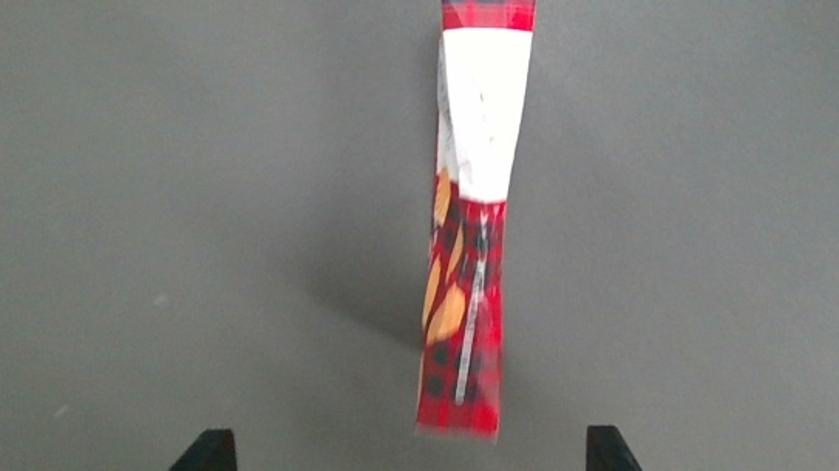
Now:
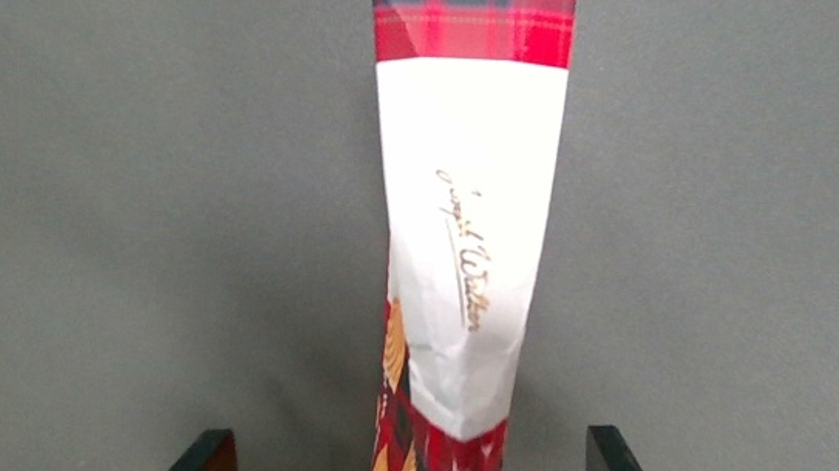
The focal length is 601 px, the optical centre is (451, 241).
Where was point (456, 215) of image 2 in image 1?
[480, 102]
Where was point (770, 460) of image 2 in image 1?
[677, 279]
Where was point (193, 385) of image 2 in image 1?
[315, 235]
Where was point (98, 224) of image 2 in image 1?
[256, 134]
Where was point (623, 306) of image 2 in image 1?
[583, 180]
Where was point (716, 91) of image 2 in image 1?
[639, 43]
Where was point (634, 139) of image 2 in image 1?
[588, 74]
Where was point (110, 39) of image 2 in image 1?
[263, 17]
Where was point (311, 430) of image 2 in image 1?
[388, 262]
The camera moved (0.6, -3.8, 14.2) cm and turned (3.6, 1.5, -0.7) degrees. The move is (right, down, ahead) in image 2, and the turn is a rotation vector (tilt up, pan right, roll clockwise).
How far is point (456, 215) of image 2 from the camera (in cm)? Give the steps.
Same point in image 1: (480, 102)
Lens distortion: small
With the camera's turn undone = (480, 102) rotated by (-3.6, -1.5, 0.7) degrees = (465, 142)
Parallax in y = 142 - 215 = -73 px
Pixels from centre = 142 - 241 = -99 px
Depth = (focal length * move down - pixels from centre * move ahead) / parallax = (601 * (-3.8) - (-99) * 14.2) / (-73) = (-2283.8 - (-1405.8)) / (-73) = -878 / (-73) = 12.0 cm
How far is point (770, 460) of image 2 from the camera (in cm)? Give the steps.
Same point in image 1: (677, 279)
Lens distortion: small
With the camera's turn undone = (677, 279) rotated by (-3.6, -1.5, 0.7) degrees = (660, 319)
Parallax in y = 319 - 460 = -141 px
Pixels from centre = 319 - 241 = 78 px
Depth = (focal length * move down - pixels from centre * move ahead) / parallax = (601 * (-3.8) - 78 * 14.2) / (-141) = (-2283.8 - 1107.6) / (-141) = -3391.4 / (-141) = 24.1 cm
